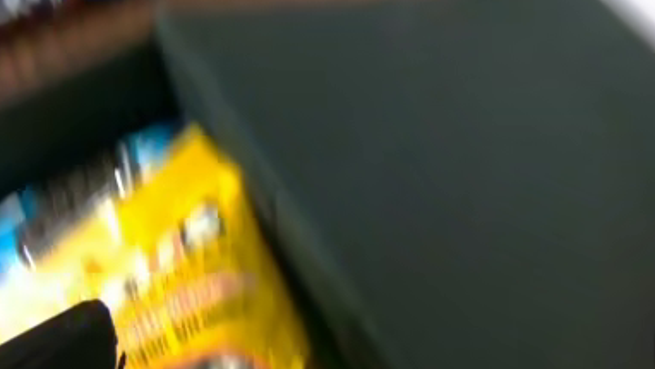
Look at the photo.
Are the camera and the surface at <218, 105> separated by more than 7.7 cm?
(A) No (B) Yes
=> B
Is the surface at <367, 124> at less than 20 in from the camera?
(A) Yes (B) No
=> A
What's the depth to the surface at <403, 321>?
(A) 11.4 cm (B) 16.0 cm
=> B
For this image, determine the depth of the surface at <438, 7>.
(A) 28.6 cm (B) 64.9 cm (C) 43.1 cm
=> A
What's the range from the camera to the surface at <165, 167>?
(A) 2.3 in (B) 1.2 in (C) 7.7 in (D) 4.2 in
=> C
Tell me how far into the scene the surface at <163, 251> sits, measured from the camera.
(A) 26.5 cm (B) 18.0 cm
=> B
